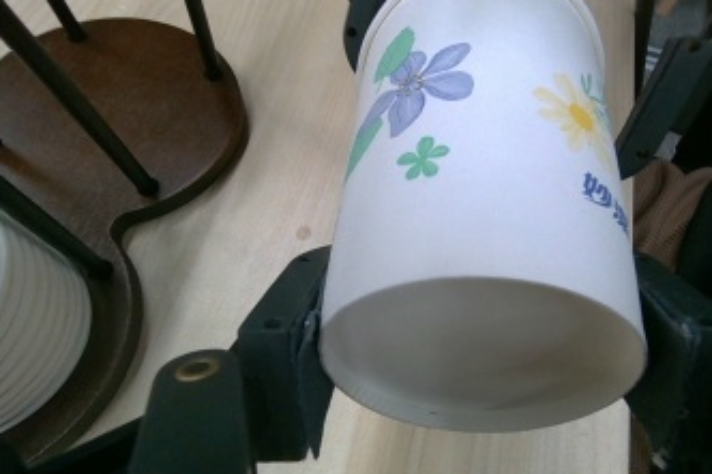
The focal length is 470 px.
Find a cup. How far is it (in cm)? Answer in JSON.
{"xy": [483, 339], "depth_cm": 7.1}
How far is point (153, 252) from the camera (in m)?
0.188
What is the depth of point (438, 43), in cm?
8.0
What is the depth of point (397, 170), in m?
0.072
